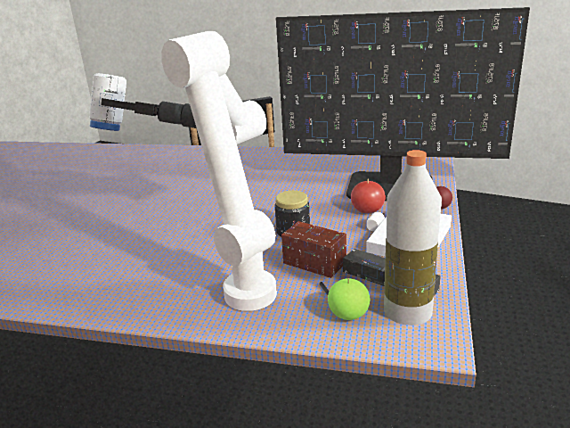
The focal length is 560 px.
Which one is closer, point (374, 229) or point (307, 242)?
point (307, 242)

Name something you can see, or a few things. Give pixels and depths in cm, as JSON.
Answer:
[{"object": "jar", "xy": [110, 92], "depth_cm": 117.9}, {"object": "monitor", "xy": [401, 85], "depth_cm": 138.2}, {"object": "box", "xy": [313, 249], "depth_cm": 114.2}, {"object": "bottle", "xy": [411, 243], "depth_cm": 92.9}]

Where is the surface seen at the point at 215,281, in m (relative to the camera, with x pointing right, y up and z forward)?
(-0.145, -0.141, 1.163)

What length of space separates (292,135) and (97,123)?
1.741 feet

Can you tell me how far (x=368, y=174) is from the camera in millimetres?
1583

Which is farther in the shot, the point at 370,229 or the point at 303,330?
the point at 370,229

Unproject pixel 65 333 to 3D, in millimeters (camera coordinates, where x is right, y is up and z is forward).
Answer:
(-426, -232, 1064)

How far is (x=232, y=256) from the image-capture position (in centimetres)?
101.9

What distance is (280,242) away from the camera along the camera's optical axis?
128.9cm

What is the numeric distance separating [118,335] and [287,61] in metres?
0.793

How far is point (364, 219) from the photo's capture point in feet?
4.482

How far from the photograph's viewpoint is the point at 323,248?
1.126 m

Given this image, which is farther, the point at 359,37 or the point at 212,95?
the point at 359,37

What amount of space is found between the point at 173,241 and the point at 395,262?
23.04 inches

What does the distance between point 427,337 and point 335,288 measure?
17.9 cm

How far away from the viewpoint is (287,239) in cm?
117.3

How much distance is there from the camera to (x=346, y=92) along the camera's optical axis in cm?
142.0

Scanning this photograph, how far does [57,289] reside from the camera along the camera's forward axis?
3.829ft
